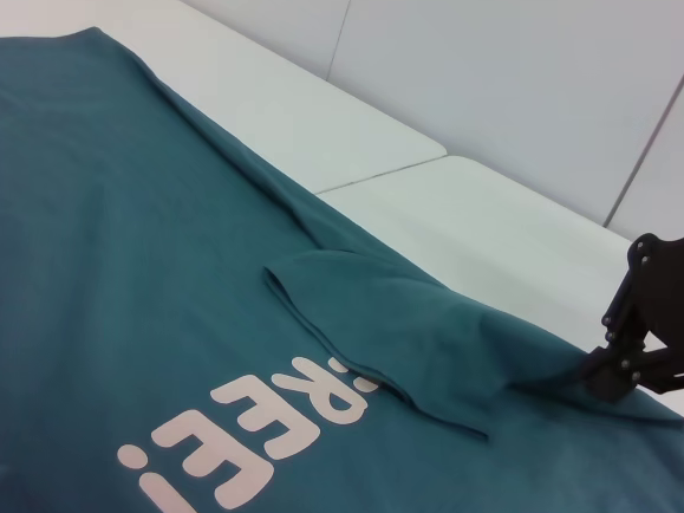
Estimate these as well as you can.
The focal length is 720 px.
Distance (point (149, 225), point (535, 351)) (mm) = 257
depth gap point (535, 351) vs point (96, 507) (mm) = 146
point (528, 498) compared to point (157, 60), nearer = point (528, 498)
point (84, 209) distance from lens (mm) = 465
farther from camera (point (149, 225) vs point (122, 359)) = point (149, 225)
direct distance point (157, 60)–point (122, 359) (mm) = 498
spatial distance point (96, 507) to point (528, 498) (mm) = 209
